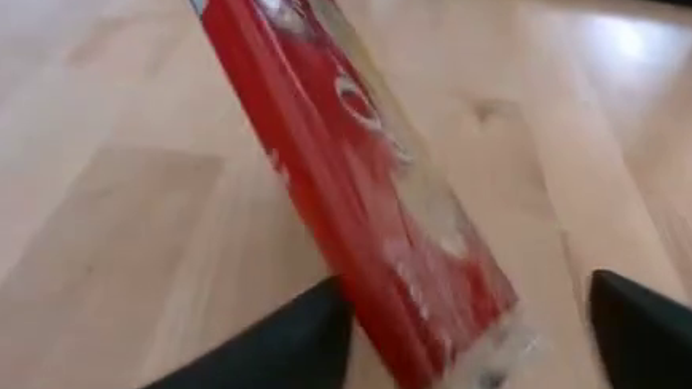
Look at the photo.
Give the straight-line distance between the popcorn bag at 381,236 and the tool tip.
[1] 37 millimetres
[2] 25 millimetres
2
